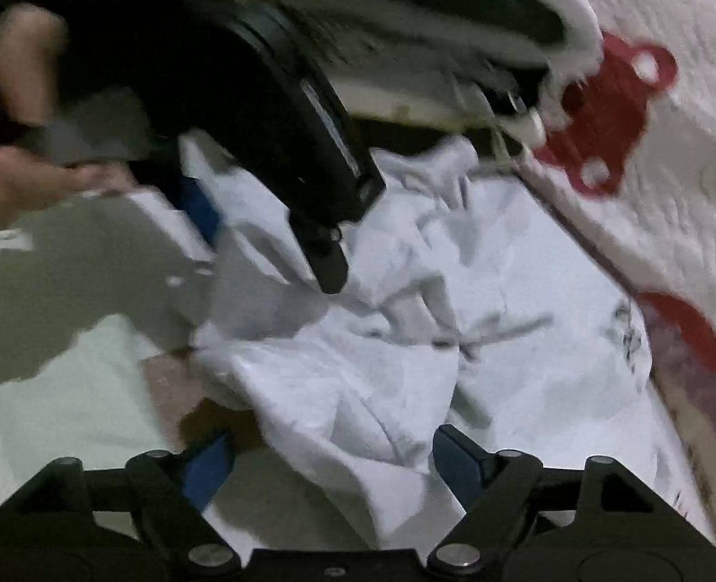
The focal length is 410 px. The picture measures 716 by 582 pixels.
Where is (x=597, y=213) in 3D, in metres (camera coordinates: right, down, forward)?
(0.311, -0.108, 0.479)

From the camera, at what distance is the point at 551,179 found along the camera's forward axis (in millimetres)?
512

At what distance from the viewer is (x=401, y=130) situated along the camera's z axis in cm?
35.0

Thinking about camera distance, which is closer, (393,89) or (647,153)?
(393,89)

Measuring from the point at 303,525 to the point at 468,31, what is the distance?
34.9 cm

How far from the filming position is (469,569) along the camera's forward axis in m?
0.049

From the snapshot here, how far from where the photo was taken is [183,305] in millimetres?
220

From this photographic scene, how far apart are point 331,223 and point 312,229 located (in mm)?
11

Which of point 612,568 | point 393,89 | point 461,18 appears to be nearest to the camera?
point 612,568

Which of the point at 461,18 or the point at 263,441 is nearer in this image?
the point at 263,441

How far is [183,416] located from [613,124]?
0.556 metres

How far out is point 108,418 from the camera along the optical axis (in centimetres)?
17.4

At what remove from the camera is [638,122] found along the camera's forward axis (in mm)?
403

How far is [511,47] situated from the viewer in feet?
0.995

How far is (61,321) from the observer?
0.190 meters

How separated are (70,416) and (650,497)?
230 mm

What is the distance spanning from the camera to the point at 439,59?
29.7 cm

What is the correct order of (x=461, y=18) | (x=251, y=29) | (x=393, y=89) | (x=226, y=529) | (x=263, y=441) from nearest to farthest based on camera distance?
(x=251, y=29) < (x=226, y=529) < (x=263, y=441) < (x=461, y=18) < (x=393, y=89)

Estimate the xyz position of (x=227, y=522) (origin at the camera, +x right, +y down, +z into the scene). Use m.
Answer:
(-0.059, 0.104, 0.163)

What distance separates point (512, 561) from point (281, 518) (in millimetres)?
155

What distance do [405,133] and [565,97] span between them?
11.64 inches

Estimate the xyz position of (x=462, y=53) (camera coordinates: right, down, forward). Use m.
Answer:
(0.087, -0.196, 0.296)
